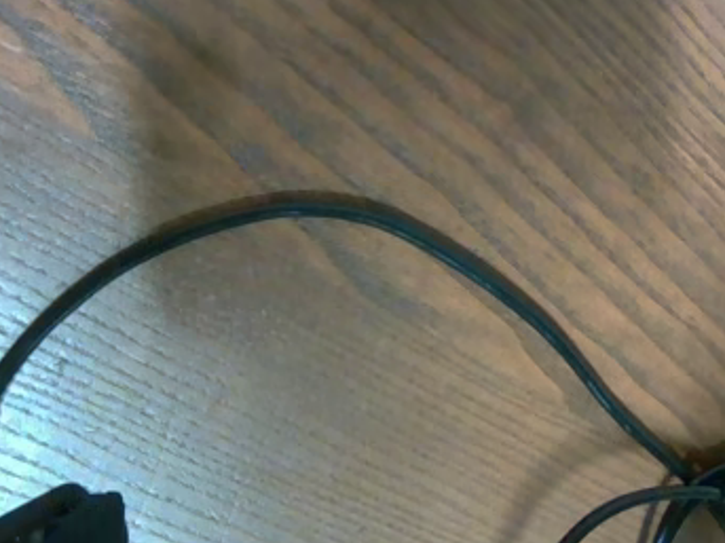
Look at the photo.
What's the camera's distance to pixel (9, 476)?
18.5 centimetres
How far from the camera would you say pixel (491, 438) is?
22.0 centimetres
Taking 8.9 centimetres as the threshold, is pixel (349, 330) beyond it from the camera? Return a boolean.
true
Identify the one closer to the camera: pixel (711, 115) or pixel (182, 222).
pixel (182, 222)
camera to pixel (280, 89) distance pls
18.6 centimetres
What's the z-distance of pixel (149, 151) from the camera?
18.1 centimetres
